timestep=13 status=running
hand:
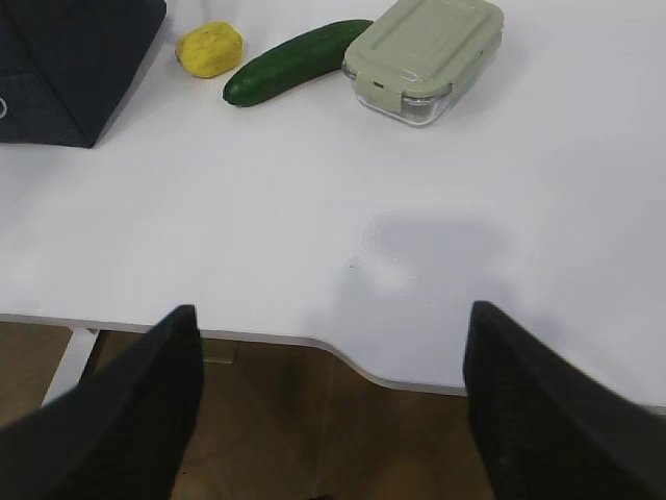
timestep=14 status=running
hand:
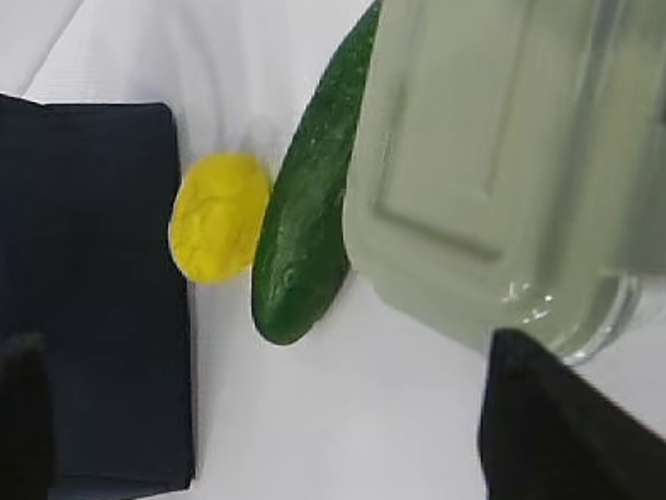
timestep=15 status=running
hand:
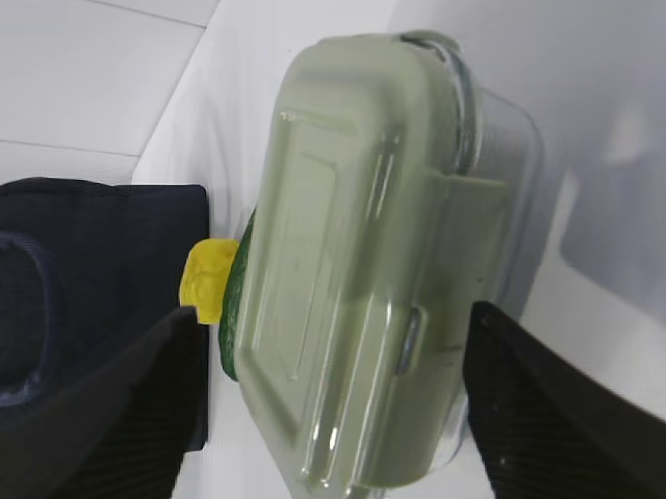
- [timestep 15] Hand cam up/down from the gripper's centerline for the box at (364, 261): up
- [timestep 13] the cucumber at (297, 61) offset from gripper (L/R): left 2.4 cm
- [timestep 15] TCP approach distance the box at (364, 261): 1.7 cm
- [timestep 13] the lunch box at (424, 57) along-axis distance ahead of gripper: 35.3 cm
